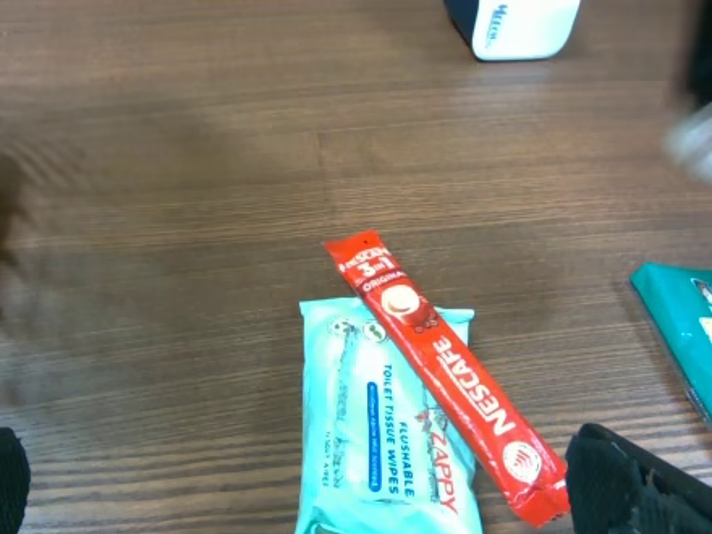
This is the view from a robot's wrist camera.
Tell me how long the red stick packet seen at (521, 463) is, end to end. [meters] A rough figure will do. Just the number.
0.15
